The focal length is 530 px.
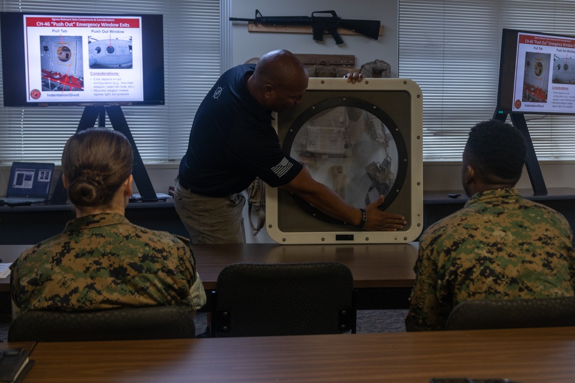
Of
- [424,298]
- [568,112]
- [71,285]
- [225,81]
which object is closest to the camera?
[71,285]

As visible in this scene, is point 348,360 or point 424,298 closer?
point 348,360

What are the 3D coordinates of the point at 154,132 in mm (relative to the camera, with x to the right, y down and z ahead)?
(-1030, -454, 4121)

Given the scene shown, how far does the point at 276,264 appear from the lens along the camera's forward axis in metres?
1.35

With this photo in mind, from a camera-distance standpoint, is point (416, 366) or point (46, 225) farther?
point (46, 225)

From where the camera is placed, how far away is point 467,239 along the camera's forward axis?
127 centimetres

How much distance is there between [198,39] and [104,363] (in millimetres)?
3538

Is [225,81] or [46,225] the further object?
[46,225]

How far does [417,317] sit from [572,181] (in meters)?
4.04

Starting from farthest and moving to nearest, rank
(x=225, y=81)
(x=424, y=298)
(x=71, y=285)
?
(x=225, y=81)
(x=424, y=298)
(x=71, y=285)

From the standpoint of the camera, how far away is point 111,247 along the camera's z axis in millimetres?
1171

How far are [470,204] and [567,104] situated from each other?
3276 mm

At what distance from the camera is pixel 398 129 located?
6.64 ft

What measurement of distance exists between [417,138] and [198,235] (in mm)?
1043

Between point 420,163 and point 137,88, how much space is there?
2.20 meters

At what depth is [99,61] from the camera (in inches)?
137

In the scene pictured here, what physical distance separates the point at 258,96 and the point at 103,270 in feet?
3.56

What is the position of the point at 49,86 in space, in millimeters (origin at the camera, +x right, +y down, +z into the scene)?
(-1537, -676, 3441)

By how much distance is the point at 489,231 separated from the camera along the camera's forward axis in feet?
4.18

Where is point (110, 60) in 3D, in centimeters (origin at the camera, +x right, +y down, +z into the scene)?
(-116, -86, 347)

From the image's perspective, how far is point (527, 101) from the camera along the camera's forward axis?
12.9 ft

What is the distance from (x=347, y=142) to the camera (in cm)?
209

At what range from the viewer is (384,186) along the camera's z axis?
2062 millimetres
